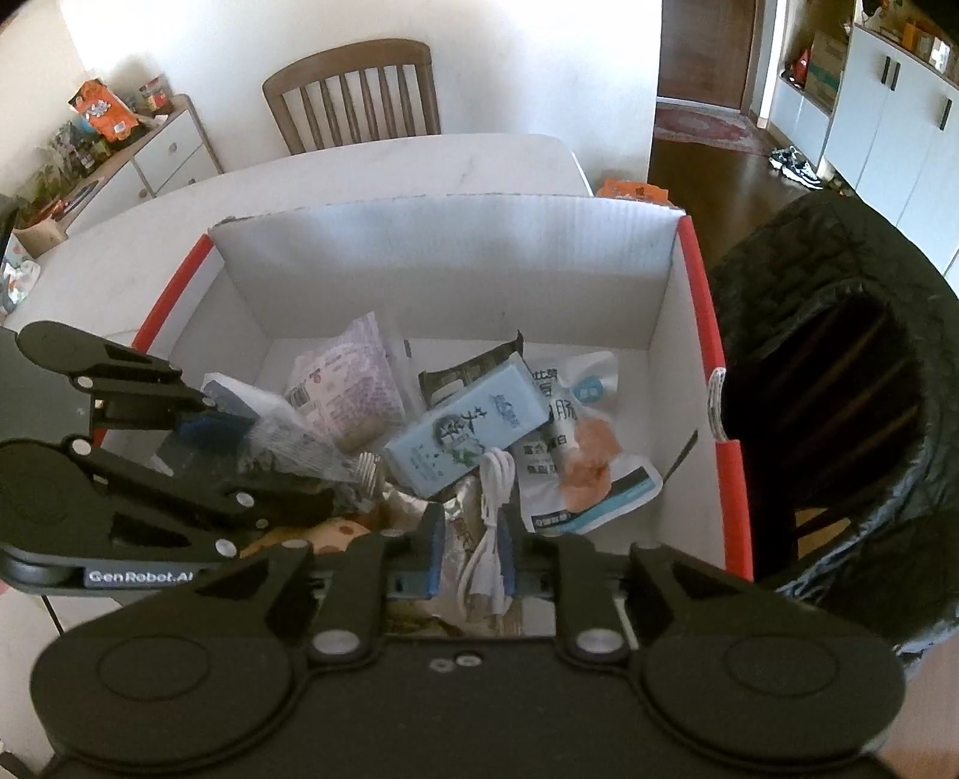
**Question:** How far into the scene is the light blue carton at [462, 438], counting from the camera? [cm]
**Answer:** Looks like 19.8 centimeters.

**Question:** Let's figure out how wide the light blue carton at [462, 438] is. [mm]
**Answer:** Probably around 29 millimeters.

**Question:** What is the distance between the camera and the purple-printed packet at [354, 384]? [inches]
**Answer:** About 8.9 inches.

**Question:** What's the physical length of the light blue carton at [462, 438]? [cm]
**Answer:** I'd put the light blue carton at [462, 438] at 7.6 centimeters.

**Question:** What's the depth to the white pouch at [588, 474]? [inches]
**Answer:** About 8.7 inches.

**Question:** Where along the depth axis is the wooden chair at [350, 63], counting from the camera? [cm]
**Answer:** 82.6 centimeters.

